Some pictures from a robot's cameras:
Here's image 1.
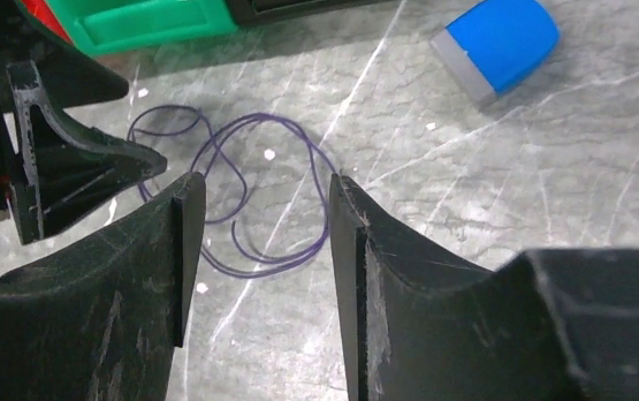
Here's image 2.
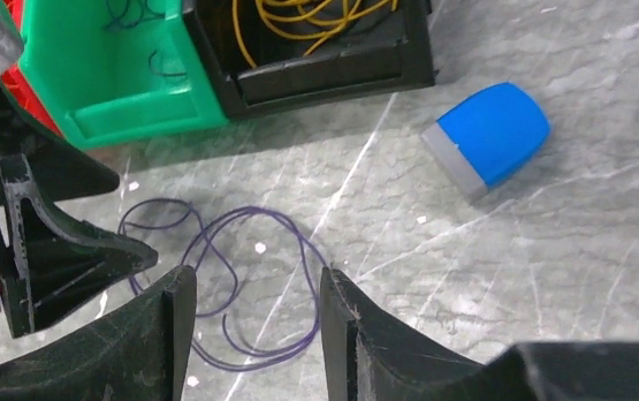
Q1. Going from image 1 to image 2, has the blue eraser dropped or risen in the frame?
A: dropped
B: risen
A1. A

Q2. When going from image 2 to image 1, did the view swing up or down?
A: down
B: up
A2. A

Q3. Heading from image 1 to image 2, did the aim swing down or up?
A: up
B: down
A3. A

